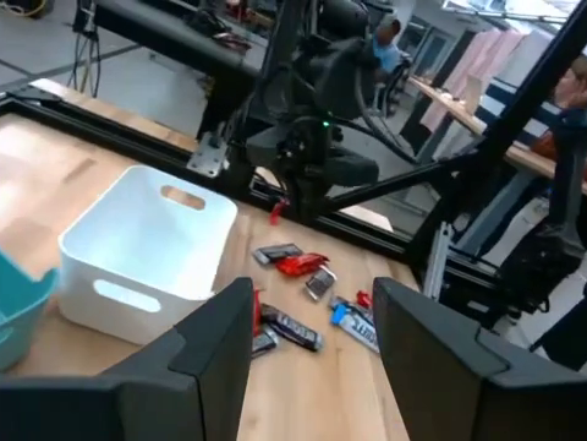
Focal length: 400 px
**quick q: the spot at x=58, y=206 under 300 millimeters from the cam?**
no

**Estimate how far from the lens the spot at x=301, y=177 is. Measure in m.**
roughly 0.458 meters

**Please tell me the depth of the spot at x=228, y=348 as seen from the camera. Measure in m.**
roughly 0.073 meters

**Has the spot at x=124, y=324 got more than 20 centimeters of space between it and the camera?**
yes

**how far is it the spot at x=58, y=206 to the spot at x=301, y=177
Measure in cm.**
roughly 29.7 centimeters

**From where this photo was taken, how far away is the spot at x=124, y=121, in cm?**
roughly 71.4 centimeters

